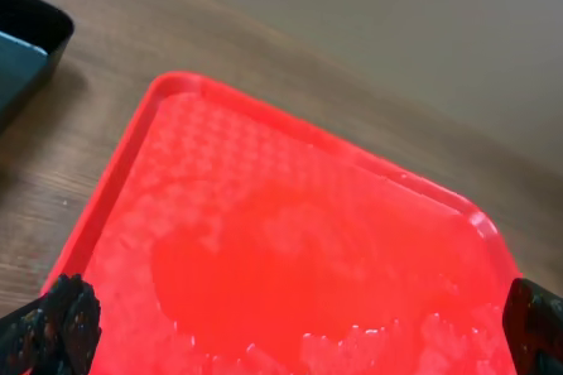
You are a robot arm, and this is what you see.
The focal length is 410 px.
Query: Left or right of the claw is the tray at column 274, row 220?
Result: left
Query: How far ahead of your fingertips is the tray at column 274, row 220, counting only the way the gripper faces, in metres? Round it. Leave out the unit.
Result: 0.20
